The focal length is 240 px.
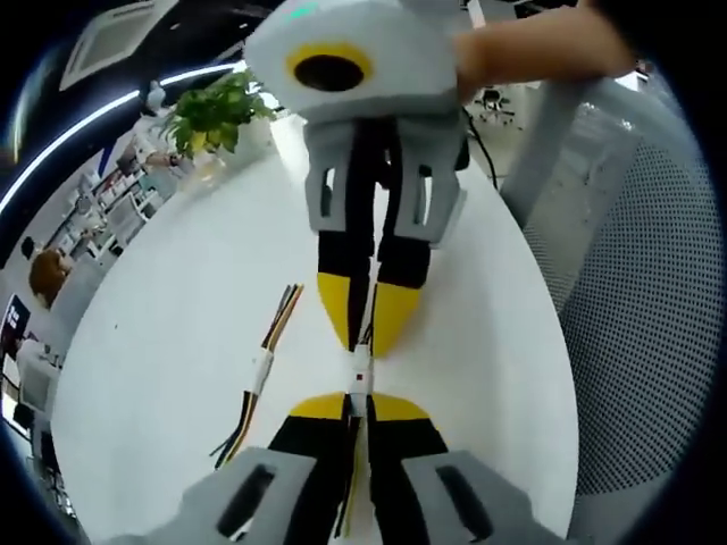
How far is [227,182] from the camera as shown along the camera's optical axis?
0.543m

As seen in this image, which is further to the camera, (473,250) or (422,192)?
(473,250)

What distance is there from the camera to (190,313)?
21.7 cm

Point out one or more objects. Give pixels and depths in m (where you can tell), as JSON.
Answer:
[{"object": "potted plant", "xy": [223, 112], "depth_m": 0.438}, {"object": "spare joined cable", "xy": [261, 369]}, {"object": "grey mesh chair", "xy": [636, 295]}, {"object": "white table", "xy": [170, 317], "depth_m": 0.224}]

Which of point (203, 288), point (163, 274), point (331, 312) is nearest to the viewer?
point (331, 312)

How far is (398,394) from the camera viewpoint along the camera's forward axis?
0.125m

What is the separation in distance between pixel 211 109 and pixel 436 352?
71.5cm

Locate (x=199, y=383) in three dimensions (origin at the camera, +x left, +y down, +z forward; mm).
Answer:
(136, 85, 156)

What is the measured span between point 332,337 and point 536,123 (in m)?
0.273

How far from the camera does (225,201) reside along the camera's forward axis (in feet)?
1.396

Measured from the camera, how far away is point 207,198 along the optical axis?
0.514m

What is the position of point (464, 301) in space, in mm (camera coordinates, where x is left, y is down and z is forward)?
(-70, 13, 152)

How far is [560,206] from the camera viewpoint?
0.170 metres

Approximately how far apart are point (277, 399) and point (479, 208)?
0.793 ft

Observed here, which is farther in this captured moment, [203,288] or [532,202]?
[203,288]

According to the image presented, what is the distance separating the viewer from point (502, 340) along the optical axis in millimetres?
127

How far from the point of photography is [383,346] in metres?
0.129

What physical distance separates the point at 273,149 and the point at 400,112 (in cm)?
64.9
